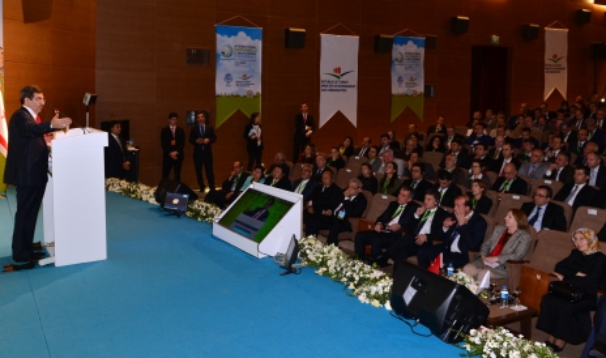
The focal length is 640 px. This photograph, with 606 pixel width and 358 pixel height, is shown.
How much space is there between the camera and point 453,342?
404 cm

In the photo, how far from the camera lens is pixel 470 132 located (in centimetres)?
1377

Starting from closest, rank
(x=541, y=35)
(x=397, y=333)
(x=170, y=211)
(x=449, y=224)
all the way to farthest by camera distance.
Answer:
(x=397, y=333) < (x=449, y=224) < (x=170, y=211) < (x=541, y=35)

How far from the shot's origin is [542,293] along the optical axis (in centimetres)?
543

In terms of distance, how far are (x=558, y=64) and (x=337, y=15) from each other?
7.57m

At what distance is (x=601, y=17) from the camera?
63.3 feet

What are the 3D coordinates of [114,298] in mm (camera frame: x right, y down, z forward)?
(-1402, 887, 4697)

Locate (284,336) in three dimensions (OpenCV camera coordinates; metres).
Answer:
(-0.12, 1.01, 4.11)

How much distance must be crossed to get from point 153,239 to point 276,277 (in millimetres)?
1797

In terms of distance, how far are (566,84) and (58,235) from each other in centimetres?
1706

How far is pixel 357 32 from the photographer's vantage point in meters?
15.3

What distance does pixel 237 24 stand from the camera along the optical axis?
44.9 ft

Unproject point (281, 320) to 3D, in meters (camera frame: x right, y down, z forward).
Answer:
(-0.15, 0.97, 4.38)

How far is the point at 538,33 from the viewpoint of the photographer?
1813 cm

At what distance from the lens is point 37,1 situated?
978cm

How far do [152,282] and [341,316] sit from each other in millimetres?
1612

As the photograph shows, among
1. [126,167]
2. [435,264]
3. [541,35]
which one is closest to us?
[435,264]

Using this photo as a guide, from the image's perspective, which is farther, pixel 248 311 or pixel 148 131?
pixel 148 131

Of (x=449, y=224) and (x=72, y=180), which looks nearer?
(x=72, y=180)

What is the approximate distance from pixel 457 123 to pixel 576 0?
5570 mm

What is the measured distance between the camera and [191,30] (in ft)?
43.2

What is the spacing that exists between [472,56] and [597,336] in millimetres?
13703

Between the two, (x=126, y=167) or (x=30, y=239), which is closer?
(x=30, y=239)
